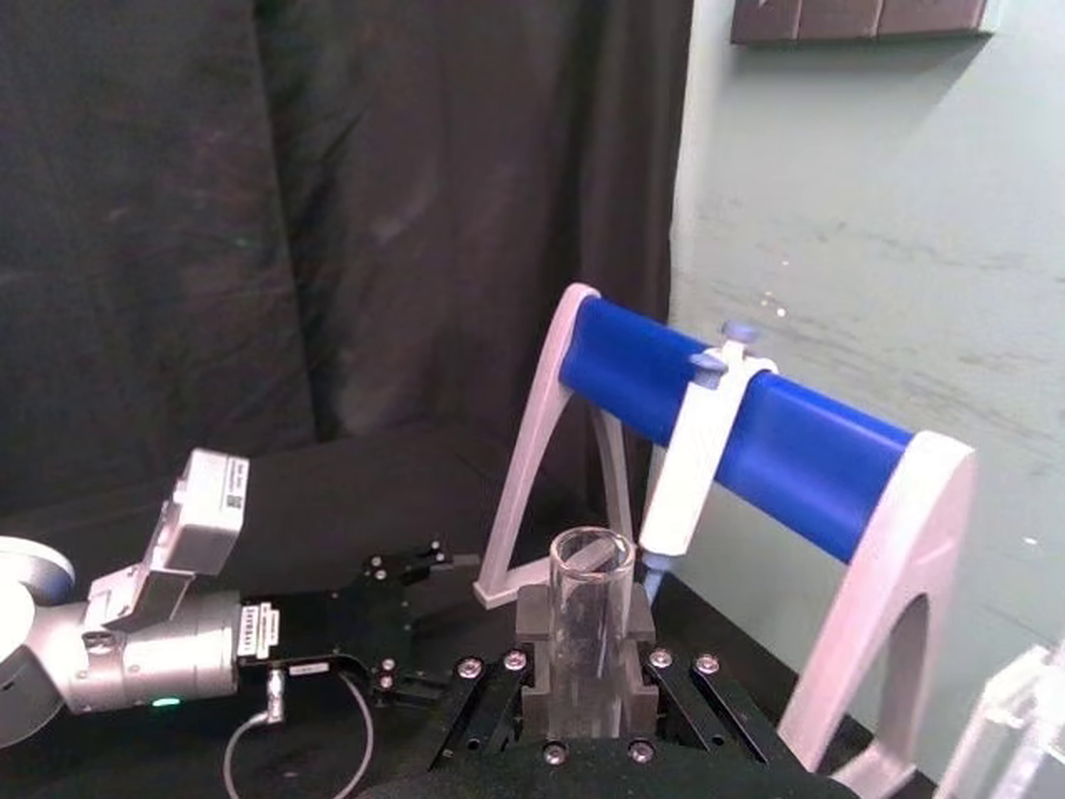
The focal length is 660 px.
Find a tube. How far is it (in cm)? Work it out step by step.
Location: (593, 558)
Opposite edges: (549, 632), (624, 634)
Size in pixels = sqrt((624 - 549)^2 + (634 - 632)^2) = 75 px
Real size: about 1.6 cm
Depth = focal length * real size / size in pixels = 660 * 1.6 / 75 = 14.1 cm
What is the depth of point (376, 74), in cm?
66.6
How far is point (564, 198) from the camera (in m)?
0.800
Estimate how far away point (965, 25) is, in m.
0.551
